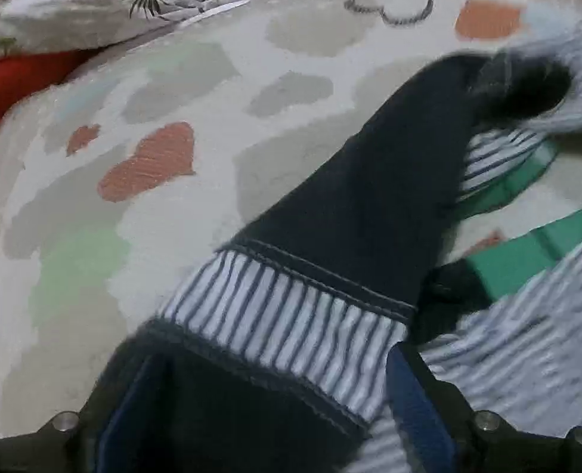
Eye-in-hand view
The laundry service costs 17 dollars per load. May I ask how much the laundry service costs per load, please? 17 dollars
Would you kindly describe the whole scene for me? Several pieces of fabric that look like clothing are spread over a pale cloth printed with hearts and rounded patches. Some are dark, some are striped, and there are bands of green on the right. Parts of what seems to be a gripper show along the bottom edge.
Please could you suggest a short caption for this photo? Rumpled garments on a patterned cloth
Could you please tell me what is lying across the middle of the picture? It is a dark piece of fabric, apparently a garment, with a striped band across it.
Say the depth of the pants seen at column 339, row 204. Depth: 16 centimeters.
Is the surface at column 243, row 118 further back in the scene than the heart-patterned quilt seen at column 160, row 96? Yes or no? no
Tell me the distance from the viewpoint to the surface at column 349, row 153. It's 17 centimeters away.
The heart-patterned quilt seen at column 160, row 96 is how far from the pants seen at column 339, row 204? approx 26 centimeters
